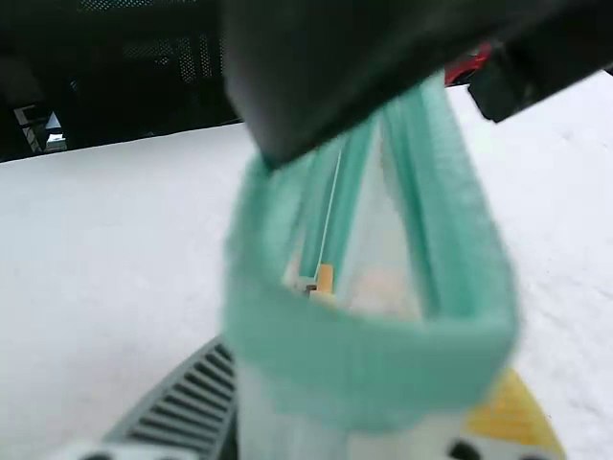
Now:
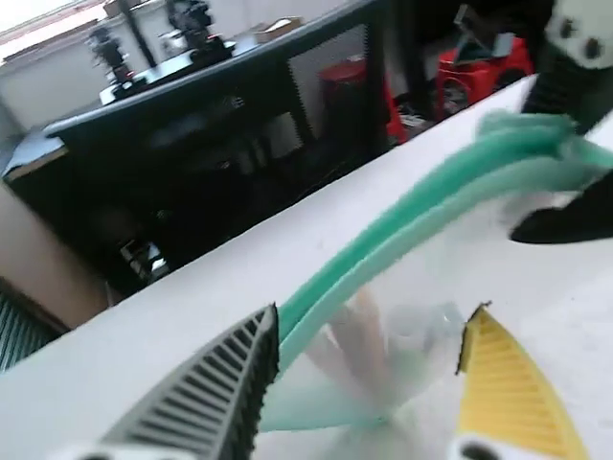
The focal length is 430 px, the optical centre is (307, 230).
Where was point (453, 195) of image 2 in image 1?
moved
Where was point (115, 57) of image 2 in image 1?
out of view
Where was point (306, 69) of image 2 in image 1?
out of view
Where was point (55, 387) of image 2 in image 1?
out of view
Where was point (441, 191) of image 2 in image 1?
moved
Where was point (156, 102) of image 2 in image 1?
out of view
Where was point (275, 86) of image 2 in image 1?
out of view
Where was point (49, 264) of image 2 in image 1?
out of view
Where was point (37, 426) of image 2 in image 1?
out of view
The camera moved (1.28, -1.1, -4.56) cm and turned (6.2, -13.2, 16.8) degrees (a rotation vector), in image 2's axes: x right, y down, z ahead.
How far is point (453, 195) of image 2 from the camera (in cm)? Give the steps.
Same point in image 1: it moved, so can't triangulate
Depth ≈ 14.0 cm
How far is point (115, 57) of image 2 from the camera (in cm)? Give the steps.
Same point in image 1: out of view, so can't triangulate
Depth ≈ 113.5 cm
